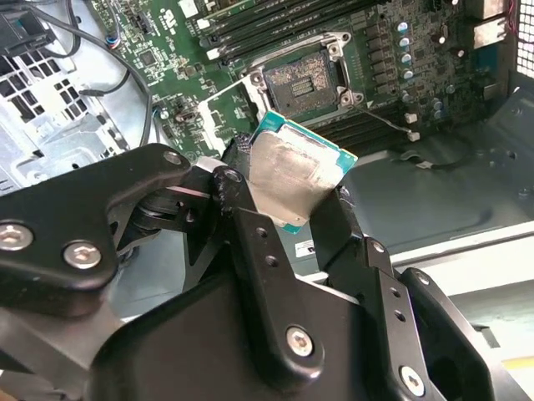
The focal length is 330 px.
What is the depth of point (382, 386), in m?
0.065
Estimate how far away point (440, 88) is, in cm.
30.4
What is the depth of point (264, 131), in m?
0.133
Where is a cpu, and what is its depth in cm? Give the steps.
Position in the image: (293, 180)
Endpoints: (250, 152), (325, 195)
Span in pixels = sqrt((325 - 250)^2 + (195 - 152)^2) = 86 px
Real span: about 3.9 cm
Depth = focal length * real span / span in pixels = 330 * 3.9 / 86 = 15.0 cm
